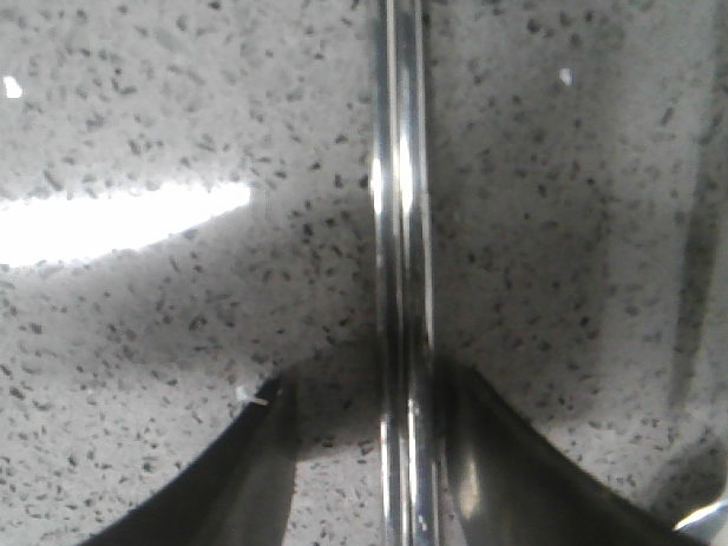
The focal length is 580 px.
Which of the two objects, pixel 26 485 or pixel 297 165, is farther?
pixel 26 485

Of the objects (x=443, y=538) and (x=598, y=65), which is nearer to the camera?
(x=598, y=65)

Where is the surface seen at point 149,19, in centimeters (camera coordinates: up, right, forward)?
(4.2, -3.5, 9.6)

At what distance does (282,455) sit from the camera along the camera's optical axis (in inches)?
3.94

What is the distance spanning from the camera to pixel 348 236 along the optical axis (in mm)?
112

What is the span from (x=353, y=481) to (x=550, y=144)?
0.275 feet

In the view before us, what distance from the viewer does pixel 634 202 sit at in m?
0.11

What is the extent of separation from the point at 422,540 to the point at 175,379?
0.225ft

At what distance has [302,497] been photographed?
0.437 ft

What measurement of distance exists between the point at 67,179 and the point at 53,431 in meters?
0.05

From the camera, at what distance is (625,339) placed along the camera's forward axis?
0.12 m

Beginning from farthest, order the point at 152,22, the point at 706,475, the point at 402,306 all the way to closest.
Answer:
the point at 706,475 > the point at 402,306 > the point at 152,22

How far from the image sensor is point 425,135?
4.16 inches

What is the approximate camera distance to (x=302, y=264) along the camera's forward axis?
0.371 feet

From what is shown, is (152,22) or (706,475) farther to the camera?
(706,475)

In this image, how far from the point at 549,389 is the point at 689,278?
37 millimetres

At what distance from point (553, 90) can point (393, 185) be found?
3.3 cm

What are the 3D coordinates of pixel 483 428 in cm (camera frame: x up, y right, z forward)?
(-2.4, 1.9, 9.1)

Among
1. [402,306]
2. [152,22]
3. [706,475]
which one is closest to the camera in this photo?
[152,22]

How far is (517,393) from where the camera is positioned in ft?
0.42

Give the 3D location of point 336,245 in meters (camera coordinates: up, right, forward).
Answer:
(0.005, -0.005, 0.112)

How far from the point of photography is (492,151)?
10.8 cm

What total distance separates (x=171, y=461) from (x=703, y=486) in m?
0.12
